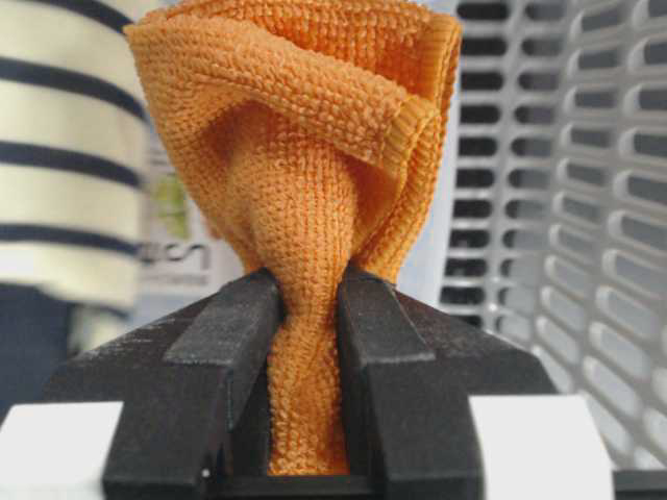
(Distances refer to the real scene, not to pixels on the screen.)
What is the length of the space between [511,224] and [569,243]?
0.105 ft

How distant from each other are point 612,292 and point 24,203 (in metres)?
0.219

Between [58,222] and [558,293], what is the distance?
21.7 centimetres

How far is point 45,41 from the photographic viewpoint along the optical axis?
17.1cm

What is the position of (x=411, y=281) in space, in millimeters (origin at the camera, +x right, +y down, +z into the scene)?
(30, 12, 225)

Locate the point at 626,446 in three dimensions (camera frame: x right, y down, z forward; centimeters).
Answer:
(11.6, 7.6, 25.1)

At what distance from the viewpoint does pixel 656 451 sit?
23.4 cm

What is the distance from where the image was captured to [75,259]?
183 millimetres

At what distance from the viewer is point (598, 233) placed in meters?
0.270

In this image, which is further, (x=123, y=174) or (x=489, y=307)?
(x=489, y=307)

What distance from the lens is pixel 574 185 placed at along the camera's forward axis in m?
0.285

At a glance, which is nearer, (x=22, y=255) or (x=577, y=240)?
(x=22, y=255)

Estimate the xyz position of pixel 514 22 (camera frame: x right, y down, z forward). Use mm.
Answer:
(85, -98, 291)

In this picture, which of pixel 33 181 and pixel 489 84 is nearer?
pixel 33 181

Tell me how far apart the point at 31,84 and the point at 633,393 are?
0.229 m

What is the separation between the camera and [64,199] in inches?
7.03

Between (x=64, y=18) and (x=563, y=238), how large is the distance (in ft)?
0.724

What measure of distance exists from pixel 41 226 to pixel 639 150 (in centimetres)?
21.0

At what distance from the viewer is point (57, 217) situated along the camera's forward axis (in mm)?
178

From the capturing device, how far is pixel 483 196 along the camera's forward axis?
31.2 cm

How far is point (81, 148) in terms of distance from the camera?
0.592ft
